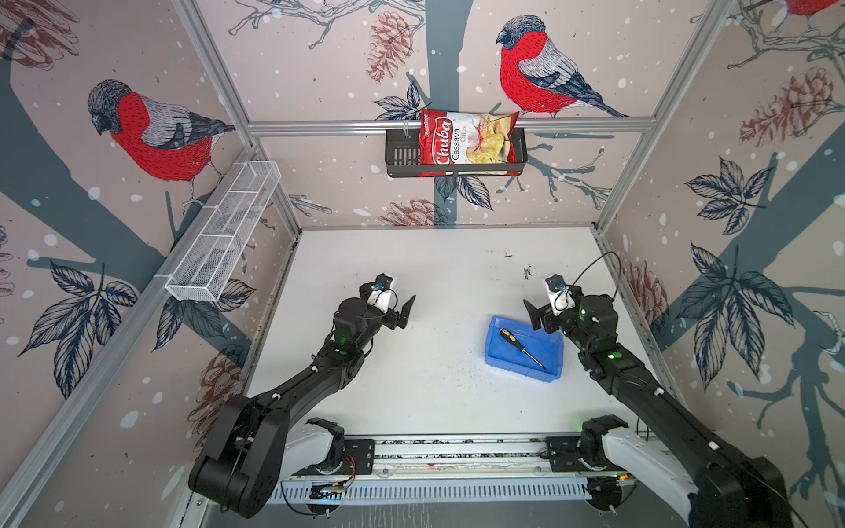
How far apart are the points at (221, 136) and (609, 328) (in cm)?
105.0
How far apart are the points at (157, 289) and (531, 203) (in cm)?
111.3
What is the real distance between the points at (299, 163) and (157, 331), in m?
0.630
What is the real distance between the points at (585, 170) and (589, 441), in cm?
82.1
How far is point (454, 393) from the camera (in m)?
0.851
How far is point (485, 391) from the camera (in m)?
0.851
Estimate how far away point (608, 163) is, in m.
1.072
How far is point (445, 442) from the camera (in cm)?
78.0
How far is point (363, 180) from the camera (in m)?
1.123
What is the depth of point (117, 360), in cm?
53.5
